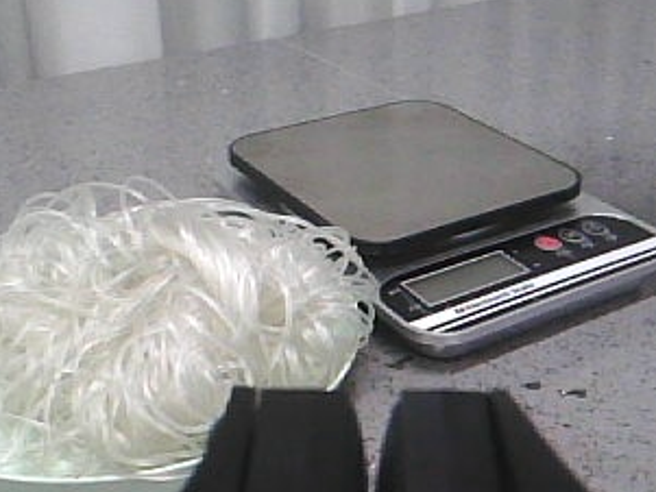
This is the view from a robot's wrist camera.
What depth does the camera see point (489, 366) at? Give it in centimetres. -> 43.0 cm
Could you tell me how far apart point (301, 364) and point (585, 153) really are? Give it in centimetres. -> 31.6 cm
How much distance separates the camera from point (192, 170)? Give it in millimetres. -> 613 mm
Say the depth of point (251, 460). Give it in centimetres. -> 10.0 cm
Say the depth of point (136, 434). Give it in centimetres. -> 34.8 cm
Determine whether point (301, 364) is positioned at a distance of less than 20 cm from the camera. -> no
